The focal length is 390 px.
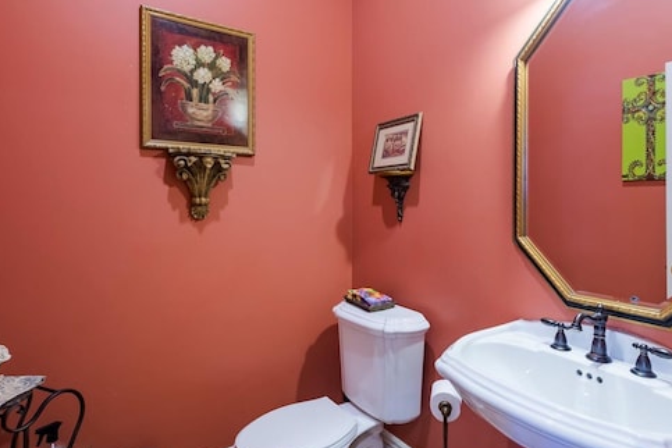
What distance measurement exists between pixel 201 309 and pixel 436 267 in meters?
1.01

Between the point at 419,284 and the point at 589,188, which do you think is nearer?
the point at 589,188

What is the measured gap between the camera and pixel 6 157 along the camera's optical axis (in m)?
1.40

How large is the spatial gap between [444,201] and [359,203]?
22.8 inches

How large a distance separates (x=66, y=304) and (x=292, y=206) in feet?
3.12

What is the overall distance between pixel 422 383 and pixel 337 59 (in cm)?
161

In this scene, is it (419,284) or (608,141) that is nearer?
(608,141)

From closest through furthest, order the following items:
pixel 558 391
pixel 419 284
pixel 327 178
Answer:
pixel 558 391 < pixel 419 284 < pixel 327 178

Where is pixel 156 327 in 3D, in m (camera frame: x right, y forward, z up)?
(-0.72, 1.67, -0.41)

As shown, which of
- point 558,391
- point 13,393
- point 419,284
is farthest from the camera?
point 419,284

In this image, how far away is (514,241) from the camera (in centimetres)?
130

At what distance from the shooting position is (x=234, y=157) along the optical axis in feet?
5.72

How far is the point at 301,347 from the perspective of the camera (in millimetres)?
1999

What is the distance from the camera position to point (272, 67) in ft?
6.04

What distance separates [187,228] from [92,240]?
0.33 m

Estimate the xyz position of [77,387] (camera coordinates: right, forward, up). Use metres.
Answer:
(-0.94, 1.53, -0.59)

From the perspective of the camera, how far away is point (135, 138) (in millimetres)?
1577

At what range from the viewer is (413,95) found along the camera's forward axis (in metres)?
1.68

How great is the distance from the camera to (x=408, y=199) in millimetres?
1723

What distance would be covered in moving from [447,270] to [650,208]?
72 cm

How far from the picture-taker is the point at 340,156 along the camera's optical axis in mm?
2054

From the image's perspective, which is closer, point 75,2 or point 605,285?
point 605,285

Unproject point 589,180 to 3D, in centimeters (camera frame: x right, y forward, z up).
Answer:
(76, 113, 13)
